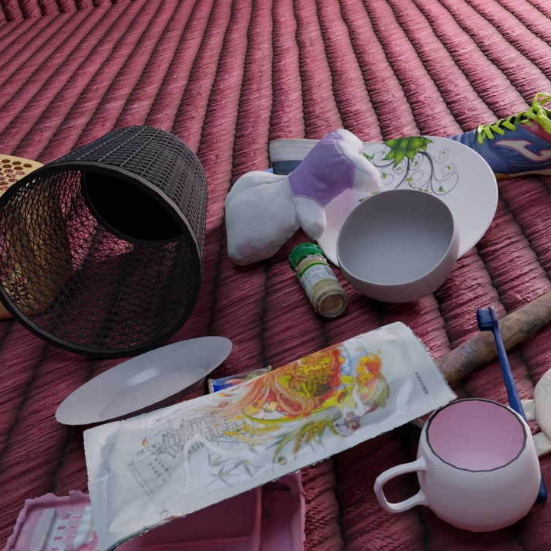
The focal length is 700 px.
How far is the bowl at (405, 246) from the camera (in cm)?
77.3
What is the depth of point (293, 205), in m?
0.826
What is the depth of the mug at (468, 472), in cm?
51.6
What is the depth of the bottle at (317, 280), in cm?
78.9
